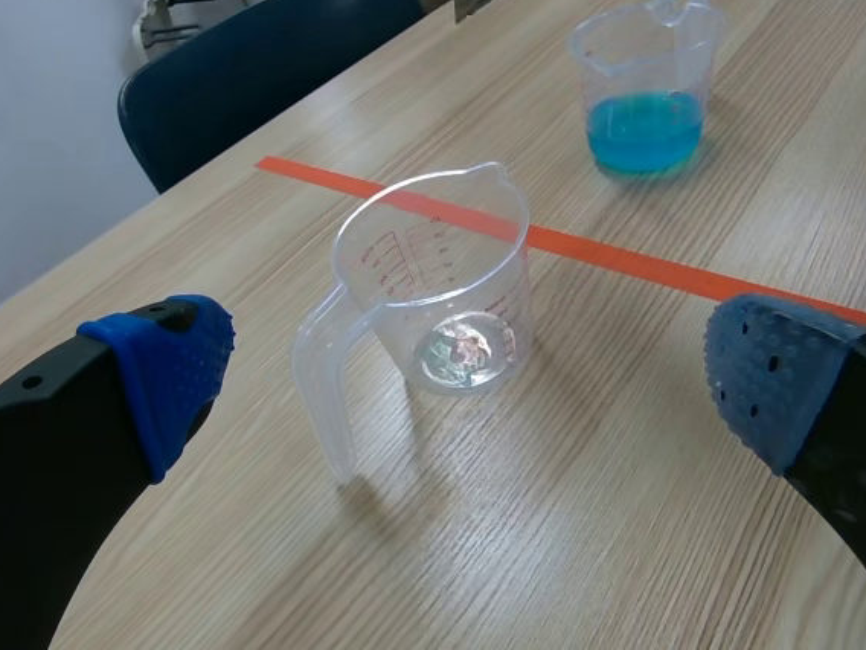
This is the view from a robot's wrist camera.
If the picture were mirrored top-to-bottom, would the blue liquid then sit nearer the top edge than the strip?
no

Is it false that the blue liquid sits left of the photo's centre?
yes

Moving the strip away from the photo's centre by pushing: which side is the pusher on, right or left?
left

